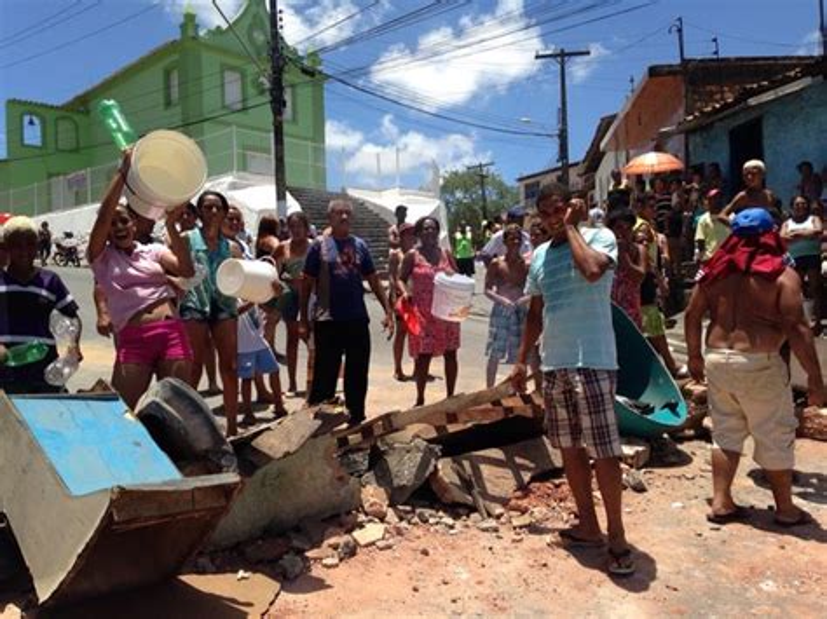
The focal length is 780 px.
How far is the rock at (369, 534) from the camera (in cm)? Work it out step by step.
Edge pixels: (355, 542), (385, 525)
Real size ~ 18.0 cm
Size in pixels = sqrt((385 - 355)**2 + (542 - 525)**2) = 34 px
Depth = focal length * real size / size in pixels = 780 * 18.0 / 34 = 412.9 cm
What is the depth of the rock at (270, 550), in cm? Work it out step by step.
Edge pixels: (244, 555), (291, 545)
Real size ~ 23.4 cm
Size in pixels = sqrt((291 - 244)**2 + (555 - 545)**2) = 48 px
Depth = focal length * real size / size in pixels = 780 * 23.4 / 48 = 380.2 cm
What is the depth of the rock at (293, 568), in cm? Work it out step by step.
Edge pixels: (291, 552), (291, 580)
Real size ~ 13.0 cm
Size in pixels = 580 - 552 = 28 px
Depth = focal length * real size / size in pixels = 780 * 13.0 / 28 = 362.1 cm
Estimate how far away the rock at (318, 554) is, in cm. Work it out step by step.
Edge pixels: (305, 556), (335, 551)
Real size ~ 14.8 cm
Size in pixels = sqrt((335 - 305)**2 + (556 - 551)**2) = 30 px
Depth = focal length * real size / size in pixels = 780 * 14.8 / 30 = 384.8 cm
